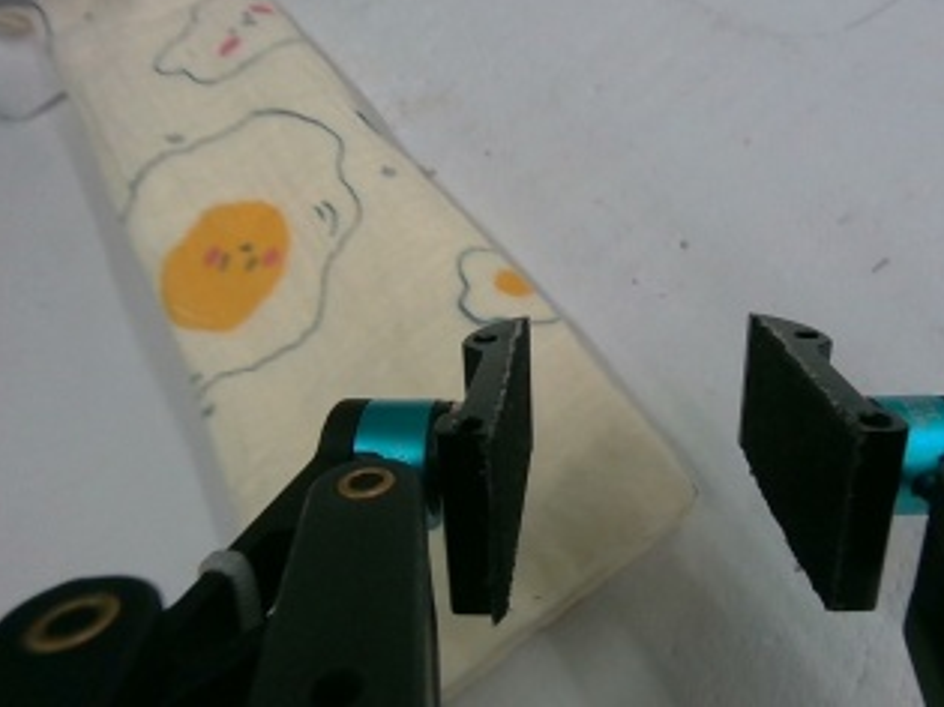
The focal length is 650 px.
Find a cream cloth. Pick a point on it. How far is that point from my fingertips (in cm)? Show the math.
Where the fingertips would meet: pixel (623, 384), depth ≈ 11.2 cm
Cream cloth: pixel (328, 277), depth ≈ 17.0 cm
Ahead = object depth − fingertip depth = 17.0 − 11.2 = 5.8 cm
Right of the fingertips ≈ -7.2 cm
Down from the fingertips ≈ -2.5 cm
Total distance = √(ahead² + right² + down²) = √(5.8² + (-7.2)² + (-2.5)²) = 9.6 cm
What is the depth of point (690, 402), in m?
0.135
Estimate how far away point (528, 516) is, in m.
0.126
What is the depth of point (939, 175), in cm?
14.8
